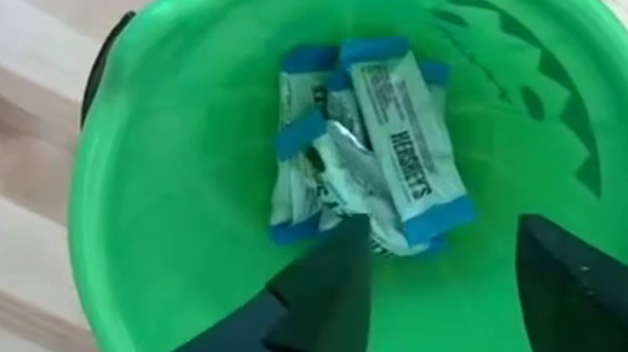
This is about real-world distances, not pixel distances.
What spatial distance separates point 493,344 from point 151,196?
0.13 m

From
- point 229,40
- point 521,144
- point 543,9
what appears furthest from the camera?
point 521,144

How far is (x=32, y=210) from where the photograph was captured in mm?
297

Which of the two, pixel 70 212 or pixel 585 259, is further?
pixel 70 212

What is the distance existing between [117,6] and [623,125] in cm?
22.3

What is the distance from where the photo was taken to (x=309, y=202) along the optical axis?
0.27m

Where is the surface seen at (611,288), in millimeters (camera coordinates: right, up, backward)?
(39, -15, -69)

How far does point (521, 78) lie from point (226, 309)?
136 millimetres

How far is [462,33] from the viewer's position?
210 mm

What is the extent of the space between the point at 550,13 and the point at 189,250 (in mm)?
138

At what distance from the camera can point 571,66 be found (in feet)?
0.52

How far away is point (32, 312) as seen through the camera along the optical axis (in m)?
0.31

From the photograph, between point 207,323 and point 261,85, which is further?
point 261,85

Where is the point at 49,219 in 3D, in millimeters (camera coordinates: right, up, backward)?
(-126, -20, -298)

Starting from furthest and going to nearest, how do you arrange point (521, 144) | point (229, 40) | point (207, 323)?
point (521, 144)
point (207, 323)
point (229, 40)

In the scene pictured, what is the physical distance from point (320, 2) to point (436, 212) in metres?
0.11

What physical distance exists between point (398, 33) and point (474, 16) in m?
0.06

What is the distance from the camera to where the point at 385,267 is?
266mm

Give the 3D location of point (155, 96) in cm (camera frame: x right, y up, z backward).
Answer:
(-4.0, 2.1, -15.3)

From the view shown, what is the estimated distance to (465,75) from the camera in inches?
9.70

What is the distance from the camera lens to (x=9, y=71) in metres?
0.28

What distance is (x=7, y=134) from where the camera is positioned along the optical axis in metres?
0.29

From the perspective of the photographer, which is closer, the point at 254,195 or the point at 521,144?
the point at 521,144
